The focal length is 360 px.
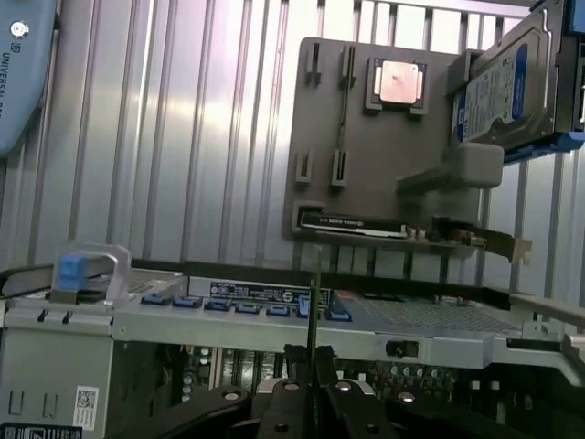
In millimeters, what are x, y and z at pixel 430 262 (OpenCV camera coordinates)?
(150, 42, 388)

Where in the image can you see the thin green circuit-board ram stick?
[311,303]

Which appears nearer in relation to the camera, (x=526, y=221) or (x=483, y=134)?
(x=483, y=134)

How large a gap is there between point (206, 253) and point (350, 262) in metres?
0.153

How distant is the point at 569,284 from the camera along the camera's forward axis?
393 mm

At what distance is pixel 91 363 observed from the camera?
213mm

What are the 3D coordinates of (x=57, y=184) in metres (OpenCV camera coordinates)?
(-0.246, -0.041, 0.373)

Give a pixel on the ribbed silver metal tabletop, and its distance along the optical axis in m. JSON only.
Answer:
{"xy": [184, 120], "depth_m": 0.380}

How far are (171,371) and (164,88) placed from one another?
0.946ft

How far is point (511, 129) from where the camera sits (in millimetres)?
277

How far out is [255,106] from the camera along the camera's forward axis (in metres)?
0.383

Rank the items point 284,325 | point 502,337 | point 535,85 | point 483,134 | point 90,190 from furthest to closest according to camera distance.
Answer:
point 90,190, point 483,134, point 535,85, point 502,337, point 284,325

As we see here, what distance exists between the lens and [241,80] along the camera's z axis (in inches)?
15.09

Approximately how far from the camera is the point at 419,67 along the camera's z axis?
0.373m

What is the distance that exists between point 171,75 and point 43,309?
0.270 metres

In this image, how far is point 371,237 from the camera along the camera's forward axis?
30.4cm

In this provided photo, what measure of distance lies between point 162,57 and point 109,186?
0.148 metres

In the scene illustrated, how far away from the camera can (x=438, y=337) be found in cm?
21.6

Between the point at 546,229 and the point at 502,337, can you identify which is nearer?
the point at 502,337
